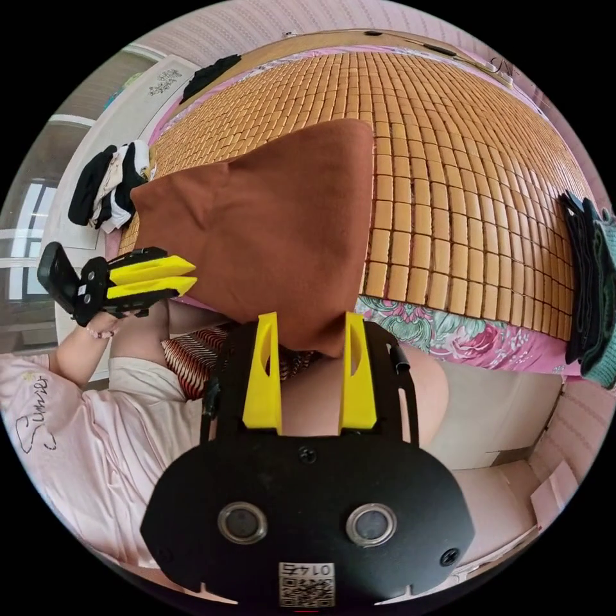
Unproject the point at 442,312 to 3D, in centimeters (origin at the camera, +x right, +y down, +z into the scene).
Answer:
(15.2, -0.5, 17.7)

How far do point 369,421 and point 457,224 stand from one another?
0.793ft

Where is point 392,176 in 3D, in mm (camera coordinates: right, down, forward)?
(109, -186, 183)

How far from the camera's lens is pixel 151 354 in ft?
1.17

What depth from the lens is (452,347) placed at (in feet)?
0.61

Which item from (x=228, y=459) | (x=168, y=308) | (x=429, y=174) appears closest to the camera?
(x=228, y=459)

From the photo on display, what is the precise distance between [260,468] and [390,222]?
0.24 metres

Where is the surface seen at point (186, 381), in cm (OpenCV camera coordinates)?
(-28.8, 15.1, 34.8)

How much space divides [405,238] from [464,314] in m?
0.11

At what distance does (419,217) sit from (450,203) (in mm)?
54

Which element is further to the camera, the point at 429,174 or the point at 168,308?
the point at 168,308

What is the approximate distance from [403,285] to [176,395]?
1.594 feet

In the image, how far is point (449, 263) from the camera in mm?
169

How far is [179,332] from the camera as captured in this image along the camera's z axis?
0.55 metres

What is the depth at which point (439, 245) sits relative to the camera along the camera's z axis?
17.1 centimetres

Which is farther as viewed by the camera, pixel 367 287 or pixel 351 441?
pixel 367 287

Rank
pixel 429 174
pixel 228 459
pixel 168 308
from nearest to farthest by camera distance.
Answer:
pixel 228 459
pixel 429 174
pixel 168 308

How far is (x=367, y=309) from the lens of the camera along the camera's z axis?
208 millimetres

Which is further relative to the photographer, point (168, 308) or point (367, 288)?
point (168, 308)

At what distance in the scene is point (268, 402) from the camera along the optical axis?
6.6 cm

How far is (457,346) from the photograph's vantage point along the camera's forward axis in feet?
0.60

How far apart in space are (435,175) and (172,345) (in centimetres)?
65.4

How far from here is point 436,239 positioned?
17.3 centimetres
